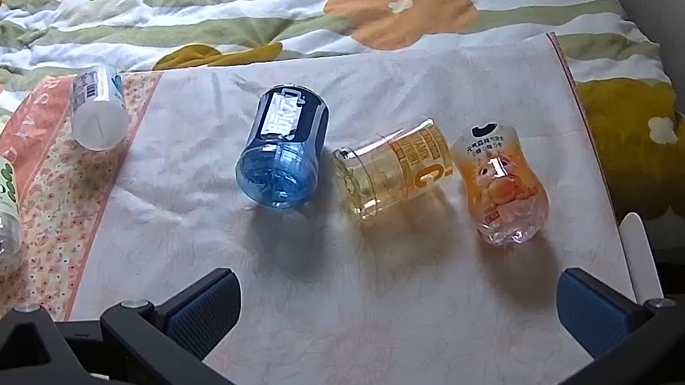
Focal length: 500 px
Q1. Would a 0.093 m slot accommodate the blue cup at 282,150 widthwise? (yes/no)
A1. yes

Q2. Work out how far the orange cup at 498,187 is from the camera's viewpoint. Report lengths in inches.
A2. about 13.9 in

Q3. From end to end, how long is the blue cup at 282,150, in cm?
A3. about 10.4 cm

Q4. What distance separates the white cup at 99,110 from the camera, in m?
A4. about 0.418 m

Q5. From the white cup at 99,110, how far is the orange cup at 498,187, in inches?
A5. about 14.6 in

